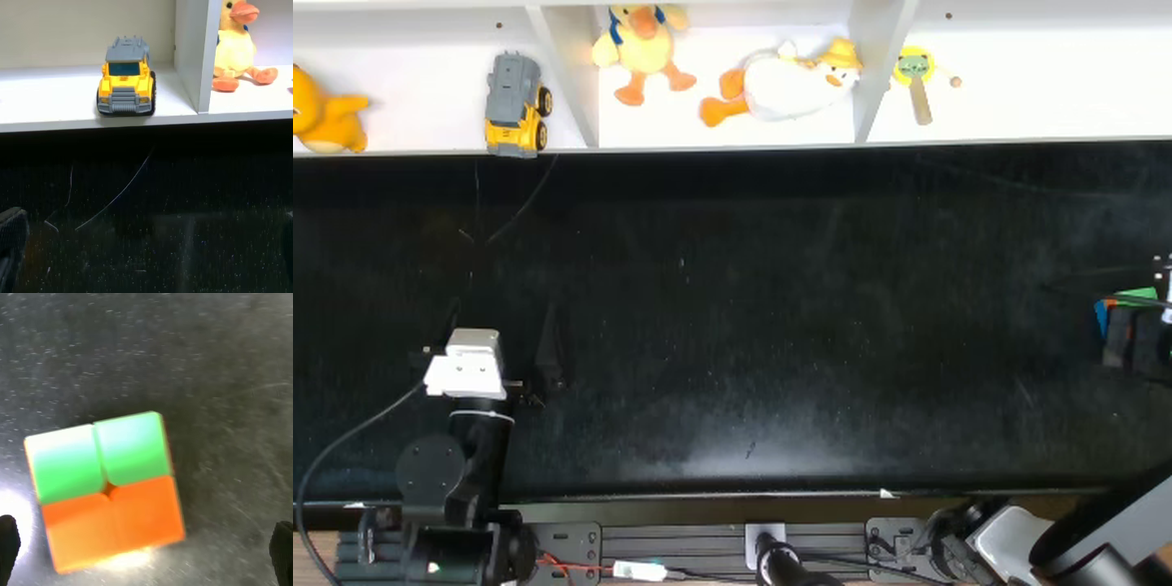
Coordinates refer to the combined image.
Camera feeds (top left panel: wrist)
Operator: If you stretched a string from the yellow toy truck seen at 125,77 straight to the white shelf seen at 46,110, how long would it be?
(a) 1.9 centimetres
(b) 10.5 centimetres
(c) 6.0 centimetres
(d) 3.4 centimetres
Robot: b
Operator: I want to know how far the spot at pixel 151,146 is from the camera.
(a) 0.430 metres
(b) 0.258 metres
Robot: a
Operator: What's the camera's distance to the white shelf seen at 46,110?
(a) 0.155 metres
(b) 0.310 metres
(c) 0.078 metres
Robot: b
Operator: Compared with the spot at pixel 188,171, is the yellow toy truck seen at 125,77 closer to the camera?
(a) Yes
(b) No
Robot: a
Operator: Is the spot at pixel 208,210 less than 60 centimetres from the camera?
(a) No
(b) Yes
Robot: b
